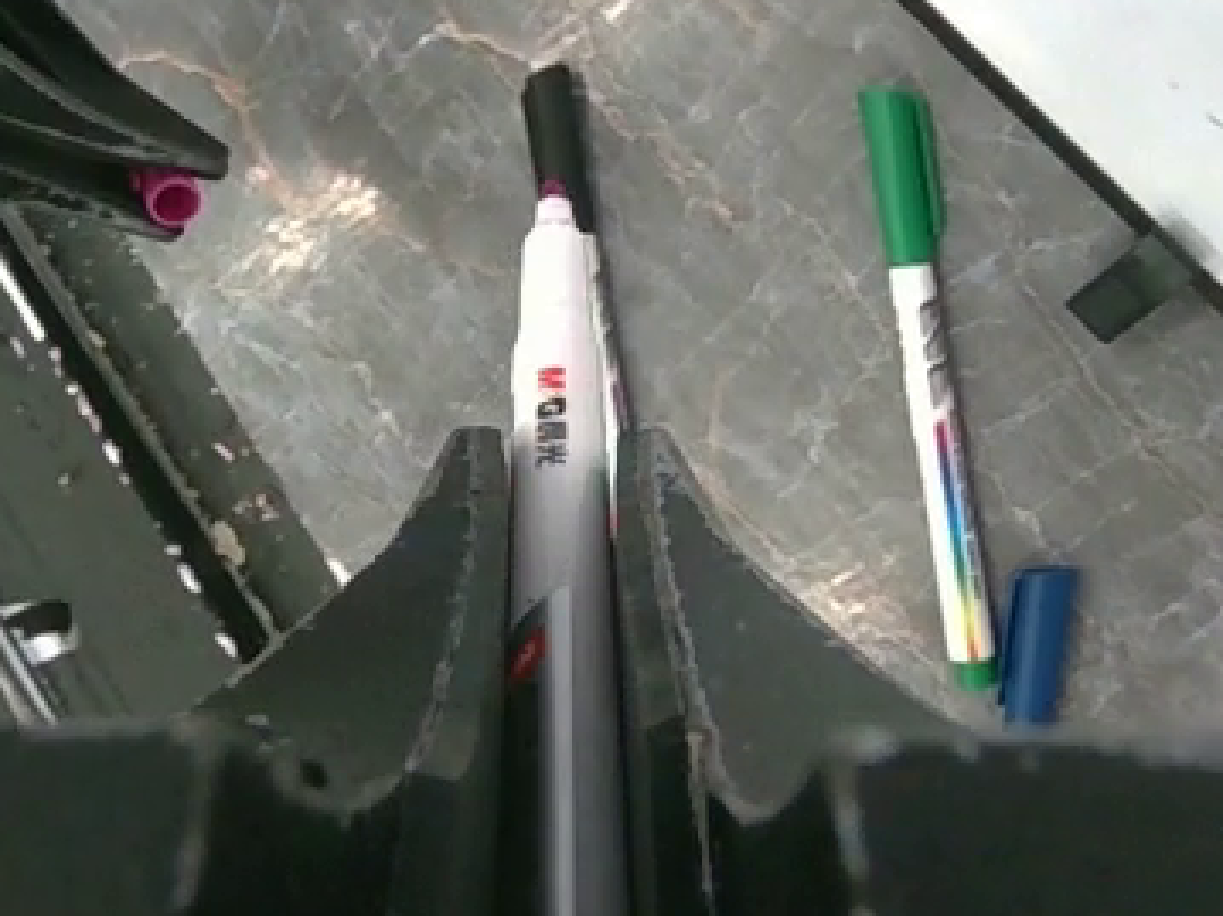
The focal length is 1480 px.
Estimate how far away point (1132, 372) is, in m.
0.334
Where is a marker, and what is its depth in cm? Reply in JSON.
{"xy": [897, 127], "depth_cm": 33.7}
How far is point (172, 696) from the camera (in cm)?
41.0
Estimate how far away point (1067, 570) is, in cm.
33.4
